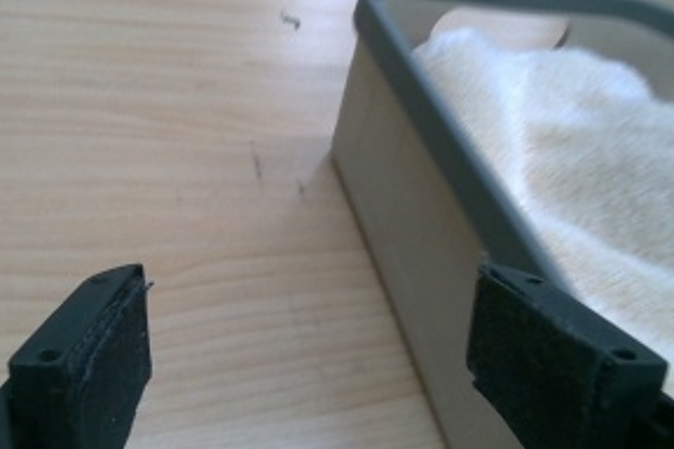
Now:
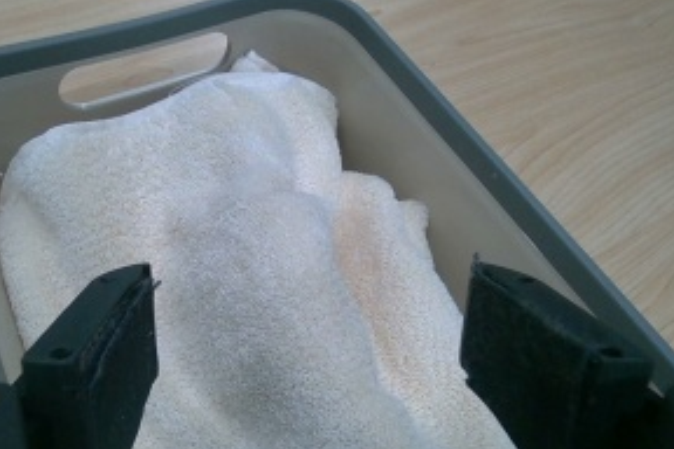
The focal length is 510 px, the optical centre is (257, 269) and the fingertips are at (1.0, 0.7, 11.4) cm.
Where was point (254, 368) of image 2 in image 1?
out of view
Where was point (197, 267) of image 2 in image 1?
[595, 152]
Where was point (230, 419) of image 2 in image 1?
[656, 264]
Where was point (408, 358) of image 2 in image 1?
out of view
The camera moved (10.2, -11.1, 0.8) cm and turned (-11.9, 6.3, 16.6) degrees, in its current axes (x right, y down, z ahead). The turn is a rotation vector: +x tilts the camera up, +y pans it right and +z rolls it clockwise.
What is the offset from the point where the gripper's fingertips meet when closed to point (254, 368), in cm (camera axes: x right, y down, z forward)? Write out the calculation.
Match in image 1: out of view, so can't triangulate
Depth by eye ≈ 14.6 cm
Right of the camera = (x - centre x) · depth / focal length = (254 - 257) · 14.6 / 510 = -0.1 cm
Down from the camera = (y - centre y) · depth / focal length = (368 - 269) · 14.6 / 510 = 2.8 cm
From the fingertips = (right, down, depth) - fingertips = (-0.1, 2.8, 14.6) - (1.0, 0.7, 11.4) = (-1.1, 2.1, 3.2) cm
Between the fingers? no
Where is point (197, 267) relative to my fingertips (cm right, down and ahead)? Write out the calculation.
Match in image 1: (595, 152)
Lens distortion: small
Without the rotation = (595, 152) rotated by (11.9, -6.3, -16.6) degrees = (483, -44)
Parallax in y = -44 - 267 = -311 px
Pixels from centre = -44 - 269 = -313 px
Depth = (focal length · move down - pixels from centre · move ahead) / parallax = (510 · (-11.1) - (-313) · 0.8) / (-311) = (-5661 - (-250.4)) / (-311) = -5410.6 / (-311) = 17.4 cm
Right of the camera = (x - centre x) · depth / focal length = (197 - 257) · 17.4 / 510 = -2.0 cm
Down from the camera = (y - centre y) · depth / focal length = (267 - 269) · 17.4 / 510 = -0.1 cm
From the fingertips = (right, down, depth) - fingertips = (-2.0, -0.1, 17.4) - (1.0, 0.7, 11.4) = (-3.0, -0.8, 6.0) cm
Between the fingers? no
